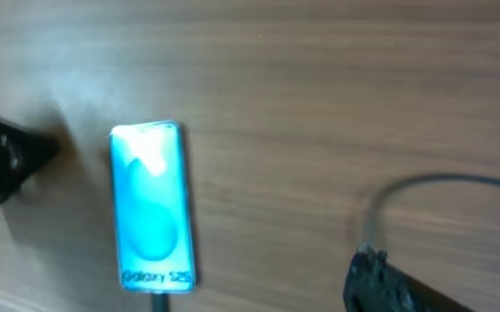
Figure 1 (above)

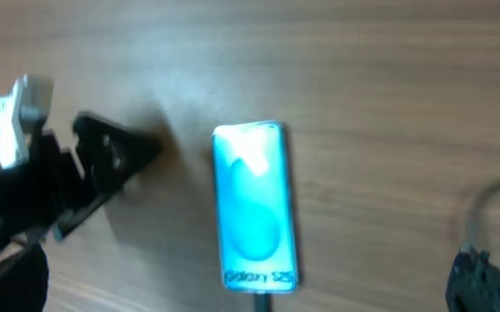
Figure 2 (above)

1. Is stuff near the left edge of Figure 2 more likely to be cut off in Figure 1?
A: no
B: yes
B
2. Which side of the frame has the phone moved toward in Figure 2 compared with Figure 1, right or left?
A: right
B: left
A
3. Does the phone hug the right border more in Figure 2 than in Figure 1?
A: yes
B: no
A
